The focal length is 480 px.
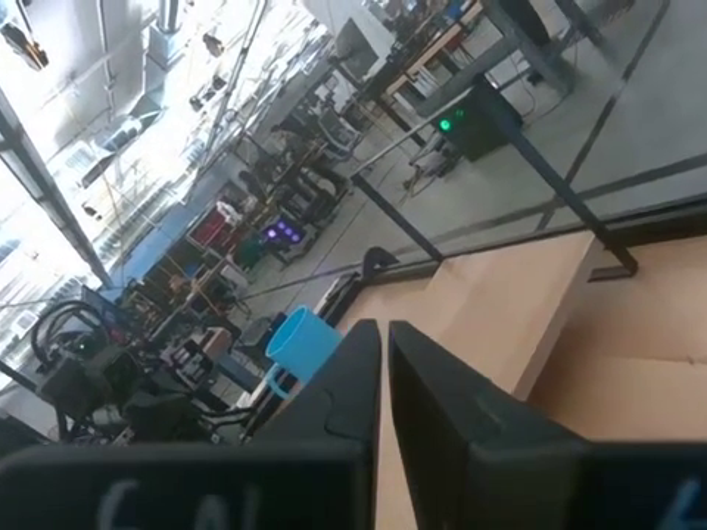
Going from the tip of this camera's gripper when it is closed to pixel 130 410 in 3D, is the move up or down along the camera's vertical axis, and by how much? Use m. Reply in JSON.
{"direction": "down", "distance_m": 0.154}

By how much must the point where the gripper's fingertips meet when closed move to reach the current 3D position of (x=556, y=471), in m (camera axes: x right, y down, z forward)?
(0.010, 0.001, -0.066)

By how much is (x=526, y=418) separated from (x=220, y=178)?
392.8cm

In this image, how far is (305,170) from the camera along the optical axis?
388.8cm

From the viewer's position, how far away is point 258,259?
3872 millimetres

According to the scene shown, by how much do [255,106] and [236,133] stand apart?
0.854ft

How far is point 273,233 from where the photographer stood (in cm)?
387.9

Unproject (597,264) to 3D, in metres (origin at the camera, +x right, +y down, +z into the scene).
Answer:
(0.168, -0.001, 0.333)

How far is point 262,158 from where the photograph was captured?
150.54 inches

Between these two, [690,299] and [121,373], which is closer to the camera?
[690,299]

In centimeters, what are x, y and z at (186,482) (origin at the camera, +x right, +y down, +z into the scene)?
(-1.2, 1.6, 3.4)

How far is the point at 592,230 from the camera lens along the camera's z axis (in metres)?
0.345

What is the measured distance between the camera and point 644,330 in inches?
12.11

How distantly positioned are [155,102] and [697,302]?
3.927 meters

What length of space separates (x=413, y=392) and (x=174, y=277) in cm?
394.5

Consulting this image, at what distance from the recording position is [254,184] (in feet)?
12.556

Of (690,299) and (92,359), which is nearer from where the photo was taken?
(690,299)

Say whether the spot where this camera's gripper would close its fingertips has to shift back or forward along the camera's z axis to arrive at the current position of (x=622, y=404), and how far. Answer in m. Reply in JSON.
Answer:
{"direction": "forward", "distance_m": 0.174}

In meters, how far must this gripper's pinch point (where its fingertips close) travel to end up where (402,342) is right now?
0.014

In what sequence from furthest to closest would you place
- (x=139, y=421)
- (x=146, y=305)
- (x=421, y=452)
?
(x=146, y=305), (x=139, y=421), (x=421, y=452)

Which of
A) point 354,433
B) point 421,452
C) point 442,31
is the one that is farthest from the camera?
point 442,31

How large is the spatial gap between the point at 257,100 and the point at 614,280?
377.8 cm

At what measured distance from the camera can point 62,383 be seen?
56.2 centimetres

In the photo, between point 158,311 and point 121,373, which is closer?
point 121,373

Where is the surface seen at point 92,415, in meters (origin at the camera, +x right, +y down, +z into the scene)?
(-0.313, 0.180, 0.566)

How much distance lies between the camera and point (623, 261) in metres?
0.352

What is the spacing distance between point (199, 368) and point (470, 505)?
0.641 m
